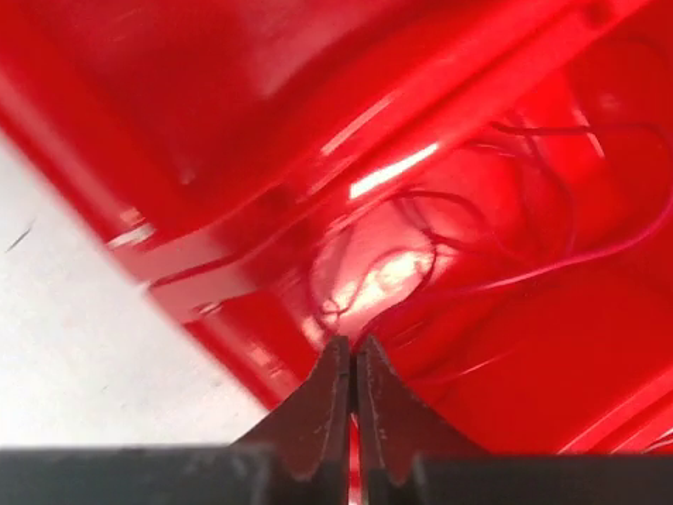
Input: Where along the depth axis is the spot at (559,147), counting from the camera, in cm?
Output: 21.7 centimetres from the camera.
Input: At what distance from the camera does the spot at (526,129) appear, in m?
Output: 0.213 metres.
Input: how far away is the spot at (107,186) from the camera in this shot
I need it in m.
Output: It's about 0.159 metres away.
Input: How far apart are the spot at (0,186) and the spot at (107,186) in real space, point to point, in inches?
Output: Close to 2.3 inches.
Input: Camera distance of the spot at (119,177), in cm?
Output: Its depth is about 16.3 centimetres.
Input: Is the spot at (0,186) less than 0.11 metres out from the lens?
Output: No
